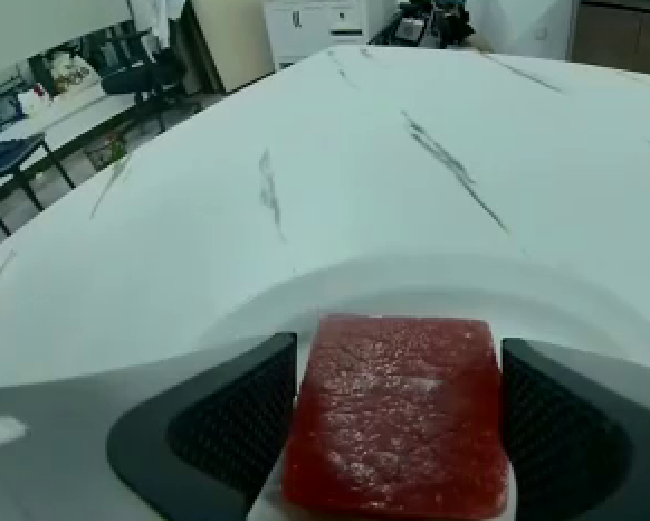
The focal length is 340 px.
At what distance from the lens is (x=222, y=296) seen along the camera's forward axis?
0.175 metres

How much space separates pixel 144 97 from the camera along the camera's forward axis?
8.193 feet

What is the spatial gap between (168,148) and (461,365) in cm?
31.4

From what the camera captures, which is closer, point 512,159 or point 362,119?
point 512,159

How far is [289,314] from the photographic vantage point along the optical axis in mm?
158

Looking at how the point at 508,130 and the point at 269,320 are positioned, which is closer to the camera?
the point at 269,320

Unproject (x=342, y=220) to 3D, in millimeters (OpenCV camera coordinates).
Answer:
(10, -23, 195)

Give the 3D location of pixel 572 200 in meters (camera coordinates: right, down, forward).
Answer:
(0.145, -0.030, 0.163)

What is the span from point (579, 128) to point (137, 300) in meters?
0.334

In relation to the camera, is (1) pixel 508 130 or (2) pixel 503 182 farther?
(1) pixel 508 130

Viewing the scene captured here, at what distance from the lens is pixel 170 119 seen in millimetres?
2619

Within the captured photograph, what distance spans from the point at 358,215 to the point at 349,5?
258.4 centimetres

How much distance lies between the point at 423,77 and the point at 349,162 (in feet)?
0.627

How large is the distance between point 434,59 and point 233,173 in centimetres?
31.1

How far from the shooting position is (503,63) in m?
0.333

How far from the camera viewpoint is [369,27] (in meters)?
2.091

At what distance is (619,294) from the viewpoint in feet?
0.392

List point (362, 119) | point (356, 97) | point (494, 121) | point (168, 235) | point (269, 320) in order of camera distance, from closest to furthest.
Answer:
point (269, 320), point (168, 235), point (494, 121), point (362, 119), point (356, 97)

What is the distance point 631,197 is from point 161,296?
0.914ft

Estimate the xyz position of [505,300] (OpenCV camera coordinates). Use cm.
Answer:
(7.6, 2.0, 13.3)

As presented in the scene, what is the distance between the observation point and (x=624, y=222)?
5.62 inches

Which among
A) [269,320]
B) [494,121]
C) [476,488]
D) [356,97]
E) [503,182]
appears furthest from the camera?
[356,97]

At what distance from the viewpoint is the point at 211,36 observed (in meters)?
2.483
